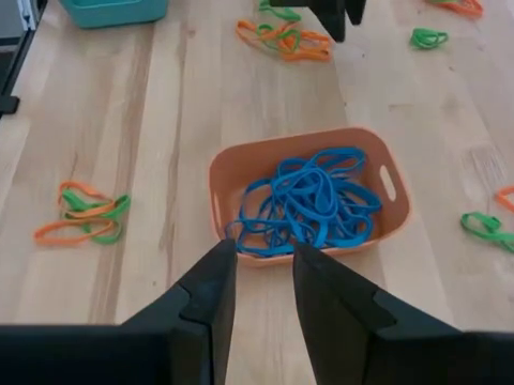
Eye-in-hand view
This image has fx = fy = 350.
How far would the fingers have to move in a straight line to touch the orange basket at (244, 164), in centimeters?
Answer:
21.8 cm.
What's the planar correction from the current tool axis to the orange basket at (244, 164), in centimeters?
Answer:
0.2 cm to the left; 3.2 cm down.
